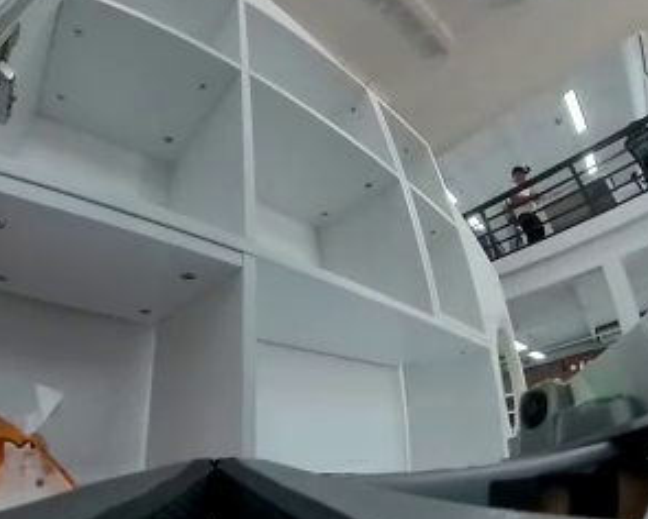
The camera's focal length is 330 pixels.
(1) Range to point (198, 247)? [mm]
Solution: 280 millimeters
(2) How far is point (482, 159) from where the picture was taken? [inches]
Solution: 194.6 inches
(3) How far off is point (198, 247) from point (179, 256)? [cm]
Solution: 2.1 centimeters
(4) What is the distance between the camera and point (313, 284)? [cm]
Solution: 40.1 centimeters
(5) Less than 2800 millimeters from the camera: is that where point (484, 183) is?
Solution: No
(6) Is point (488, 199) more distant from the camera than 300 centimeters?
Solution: Yes
